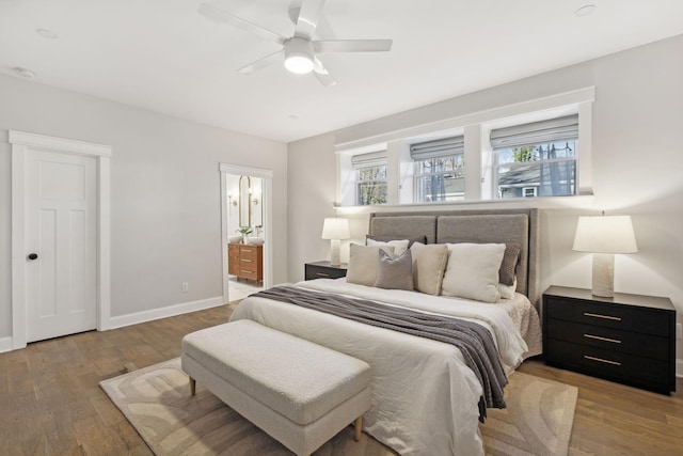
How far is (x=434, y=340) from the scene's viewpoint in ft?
5.87

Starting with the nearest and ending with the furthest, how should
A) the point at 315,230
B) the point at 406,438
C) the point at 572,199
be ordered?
the point at 406,438, the point at 572,199, the point at 315,230

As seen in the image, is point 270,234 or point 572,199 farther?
point 270,234

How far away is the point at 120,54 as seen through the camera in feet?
8.92

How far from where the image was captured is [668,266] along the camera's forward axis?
2543 millimetres

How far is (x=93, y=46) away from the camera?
2.59m

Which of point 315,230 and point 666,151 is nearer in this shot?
point 666,151

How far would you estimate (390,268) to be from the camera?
298cm

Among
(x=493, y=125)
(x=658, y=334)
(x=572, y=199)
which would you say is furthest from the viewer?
(x=493, y=125)

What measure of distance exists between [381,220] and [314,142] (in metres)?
1.93

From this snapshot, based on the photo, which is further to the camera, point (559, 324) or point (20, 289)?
point (20, 289)

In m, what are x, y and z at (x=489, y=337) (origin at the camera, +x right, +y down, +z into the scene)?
(0.89, 0.66, 1.93)

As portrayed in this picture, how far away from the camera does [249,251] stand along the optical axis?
644cm

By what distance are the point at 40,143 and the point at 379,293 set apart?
12.2 ft

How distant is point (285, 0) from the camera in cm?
207

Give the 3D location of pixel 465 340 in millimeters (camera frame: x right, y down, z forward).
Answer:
(688, 620, 1784)

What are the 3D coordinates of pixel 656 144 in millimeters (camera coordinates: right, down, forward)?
(2540, -671, 2596)

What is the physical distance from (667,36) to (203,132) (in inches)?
195

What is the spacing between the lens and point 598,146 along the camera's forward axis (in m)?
2.83

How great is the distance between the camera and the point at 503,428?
75.8 inches

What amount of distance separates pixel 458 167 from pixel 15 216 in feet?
15.4

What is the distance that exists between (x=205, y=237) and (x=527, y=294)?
13.3ft

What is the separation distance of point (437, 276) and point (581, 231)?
1220 millimetres
